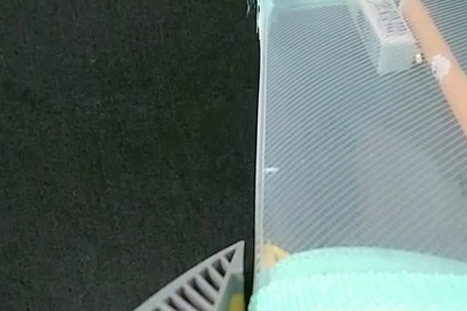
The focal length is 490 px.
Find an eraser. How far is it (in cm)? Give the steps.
Location: (387, 35)
Opposite edges: (359, 33), (399, 14)
Size in pixels = sqrt((399 - 359)^2 + (33 - 14)^2) = 44 px
Real size ≈ 1.9 cm
Distance = focal length * real size / size in pixels = 490 * 1.9 / 44 = 21.2 cm
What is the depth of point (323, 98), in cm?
19.0
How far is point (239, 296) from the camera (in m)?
0.114
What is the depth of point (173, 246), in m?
0.272
